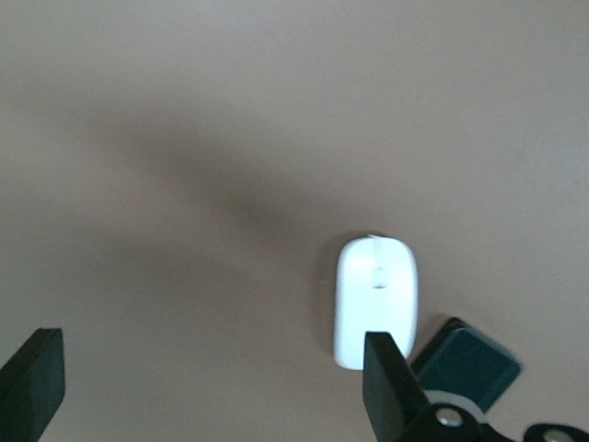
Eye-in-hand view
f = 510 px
the phone width (real) - 5.5 cm
depth reading for the mouse - 37.7 cm
the phone range from camera - 40.4 cm
